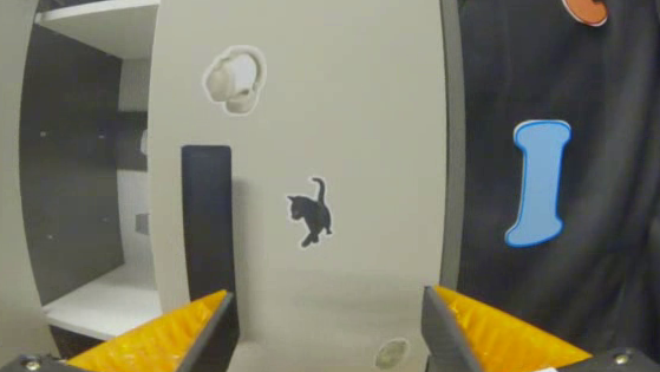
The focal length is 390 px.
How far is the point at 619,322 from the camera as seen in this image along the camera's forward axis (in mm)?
827

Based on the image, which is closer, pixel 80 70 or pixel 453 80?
pixel 453 80

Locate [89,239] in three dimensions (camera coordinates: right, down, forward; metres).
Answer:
(-0.400, 0.115, 0.541)

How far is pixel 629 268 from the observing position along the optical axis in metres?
0.80

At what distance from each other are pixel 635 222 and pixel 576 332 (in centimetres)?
37.3

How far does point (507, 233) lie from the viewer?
30.01 inches

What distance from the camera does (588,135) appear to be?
734 mm

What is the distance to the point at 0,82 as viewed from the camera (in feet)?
0.95

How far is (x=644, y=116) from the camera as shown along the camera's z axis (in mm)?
716

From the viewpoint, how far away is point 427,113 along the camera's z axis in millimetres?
322

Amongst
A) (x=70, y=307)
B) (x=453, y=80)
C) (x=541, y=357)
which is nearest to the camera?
(x=541, y=357)

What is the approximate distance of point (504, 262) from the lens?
774 millimetres

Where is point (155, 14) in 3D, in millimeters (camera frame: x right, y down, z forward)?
(-211, -226, 374)

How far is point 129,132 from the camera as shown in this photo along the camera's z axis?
625mm

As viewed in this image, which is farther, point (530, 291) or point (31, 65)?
point (530, 291)

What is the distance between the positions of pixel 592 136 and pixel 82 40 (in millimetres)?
1047

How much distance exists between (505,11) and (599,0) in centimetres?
32.2

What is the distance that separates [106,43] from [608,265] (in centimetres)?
123.5

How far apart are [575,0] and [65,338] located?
1.27m

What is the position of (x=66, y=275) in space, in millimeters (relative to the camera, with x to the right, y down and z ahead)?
(-403, 173, 472)

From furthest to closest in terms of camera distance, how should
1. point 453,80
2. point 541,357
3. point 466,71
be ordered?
point 466,71, point 453,80, point 541,357

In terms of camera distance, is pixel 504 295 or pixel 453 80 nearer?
pixel 453 80

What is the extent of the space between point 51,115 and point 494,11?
0.85 m
